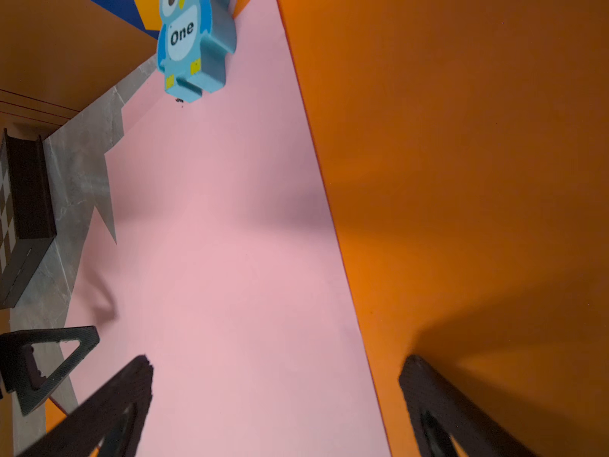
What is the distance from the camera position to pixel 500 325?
9.4cm

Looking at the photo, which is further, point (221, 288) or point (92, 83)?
point (92, 83)

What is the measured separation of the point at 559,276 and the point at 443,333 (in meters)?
0.04

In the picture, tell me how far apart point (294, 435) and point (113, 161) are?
256 mm

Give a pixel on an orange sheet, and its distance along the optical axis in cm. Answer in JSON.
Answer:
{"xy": [493, 178], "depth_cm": 9.4}

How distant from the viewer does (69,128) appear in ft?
0.93

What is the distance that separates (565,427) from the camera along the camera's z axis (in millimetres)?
88

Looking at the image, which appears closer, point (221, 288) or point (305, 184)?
point (305, 184)

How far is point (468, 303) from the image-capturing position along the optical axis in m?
0.10

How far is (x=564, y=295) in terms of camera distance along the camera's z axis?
0.09 m

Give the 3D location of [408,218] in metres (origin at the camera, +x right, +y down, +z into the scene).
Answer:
(0.040, -0.004, 0.106)

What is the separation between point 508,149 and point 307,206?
7.6 cm

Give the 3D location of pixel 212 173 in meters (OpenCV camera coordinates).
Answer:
(-0.060, -0.033, 0.159)

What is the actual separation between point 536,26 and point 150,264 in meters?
0.24

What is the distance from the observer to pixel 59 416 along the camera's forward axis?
1.047 ft

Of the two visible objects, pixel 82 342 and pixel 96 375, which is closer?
pixel 82 342

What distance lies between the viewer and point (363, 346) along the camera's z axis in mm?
116

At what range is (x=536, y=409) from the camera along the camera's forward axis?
0.297 feet
